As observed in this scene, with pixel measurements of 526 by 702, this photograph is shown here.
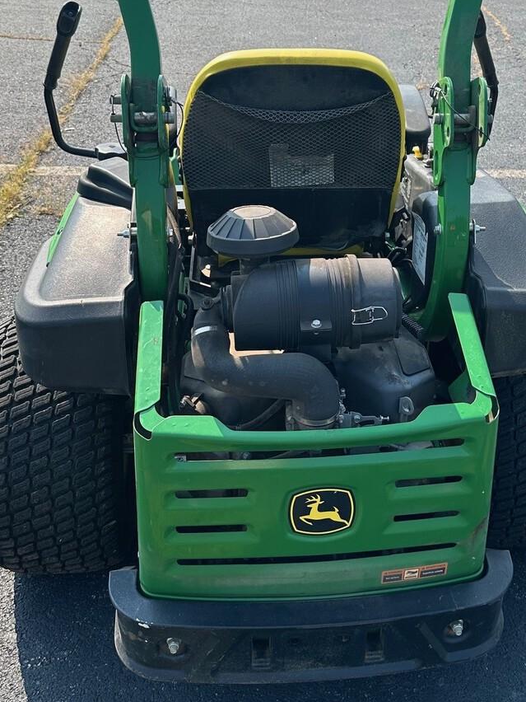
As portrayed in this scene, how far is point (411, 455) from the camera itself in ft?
7.30

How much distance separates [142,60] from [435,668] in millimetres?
1793

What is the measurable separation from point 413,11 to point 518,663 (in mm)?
8375

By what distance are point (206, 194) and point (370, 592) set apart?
4.09 feet

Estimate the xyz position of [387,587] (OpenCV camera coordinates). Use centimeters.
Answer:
(30, 57, 237)

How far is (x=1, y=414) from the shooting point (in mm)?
2720

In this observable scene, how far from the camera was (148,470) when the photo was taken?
2.23m

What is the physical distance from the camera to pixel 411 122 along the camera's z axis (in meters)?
3.68

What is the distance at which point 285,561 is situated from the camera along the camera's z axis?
7.71 feet

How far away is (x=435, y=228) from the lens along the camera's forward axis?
105 inches

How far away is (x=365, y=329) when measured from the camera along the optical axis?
2.45 m

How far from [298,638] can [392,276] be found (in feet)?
2.99

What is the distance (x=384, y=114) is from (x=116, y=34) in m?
6.43

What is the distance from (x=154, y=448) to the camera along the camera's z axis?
7.22 ft

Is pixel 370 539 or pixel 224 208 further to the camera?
pixel 224 208

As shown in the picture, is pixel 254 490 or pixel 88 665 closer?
pixel 254 490

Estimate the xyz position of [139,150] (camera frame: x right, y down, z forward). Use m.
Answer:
(-0.32, -0.53, 2.53)

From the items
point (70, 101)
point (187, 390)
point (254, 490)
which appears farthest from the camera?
point (70, 101)

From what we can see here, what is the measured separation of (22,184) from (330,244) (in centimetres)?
314

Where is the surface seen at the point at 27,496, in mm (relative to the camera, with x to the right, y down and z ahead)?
(-629, 386, 2706)

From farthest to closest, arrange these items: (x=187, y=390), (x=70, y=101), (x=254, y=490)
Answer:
(x=70, y=101)
(x=187, y=390)
(x=254, y=490)

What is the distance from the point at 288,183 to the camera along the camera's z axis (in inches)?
113

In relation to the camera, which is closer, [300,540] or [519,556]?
[300,540]
